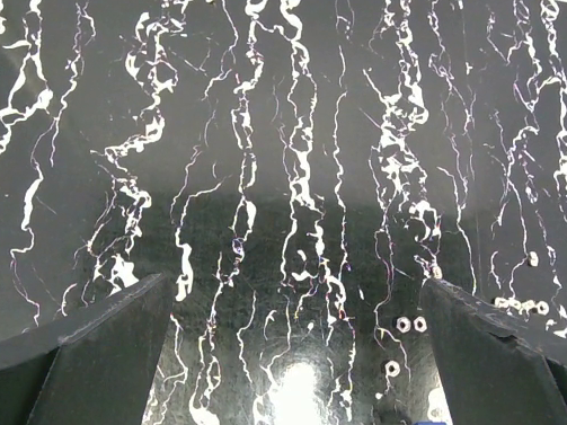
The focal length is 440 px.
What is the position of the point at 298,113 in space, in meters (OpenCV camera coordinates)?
(0.016, -0.105, 0.471)

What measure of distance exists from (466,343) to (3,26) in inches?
20.27

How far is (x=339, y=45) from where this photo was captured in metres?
0.505

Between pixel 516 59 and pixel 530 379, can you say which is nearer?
pixel 530 379

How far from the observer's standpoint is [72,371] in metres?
0.090

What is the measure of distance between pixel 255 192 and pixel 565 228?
1.153ft

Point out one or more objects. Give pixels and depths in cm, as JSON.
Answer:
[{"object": "mat", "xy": [76, 127], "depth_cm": 42.9}]

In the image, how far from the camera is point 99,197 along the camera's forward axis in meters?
0.412

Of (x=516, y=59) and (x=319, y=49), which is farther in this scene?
(x=516, y=59)

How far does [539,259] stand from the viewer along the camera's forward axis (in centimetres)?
46.4

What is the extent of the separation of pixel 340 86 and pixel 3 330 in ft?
1.307

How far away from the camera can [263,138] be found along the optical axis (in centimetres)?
45.6

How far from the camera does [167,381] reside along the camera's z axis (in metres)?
0.373

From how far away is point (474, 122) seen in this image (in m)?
0.503

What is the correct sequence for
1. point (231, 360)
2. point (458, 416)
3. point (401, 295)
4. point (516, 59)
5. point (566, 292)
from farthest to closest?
1. point (516, 59)
2. point (566, 292)
3. point (401, 295)
4. point (231, 360)
5. point (458, 416)

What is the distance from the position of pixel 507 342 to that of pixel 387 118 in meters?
0.425

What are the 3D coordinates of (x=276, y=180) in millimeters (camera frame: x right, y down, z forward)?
(-6, -31, 444)

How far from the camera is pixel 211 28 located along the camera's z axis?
1.592 ft
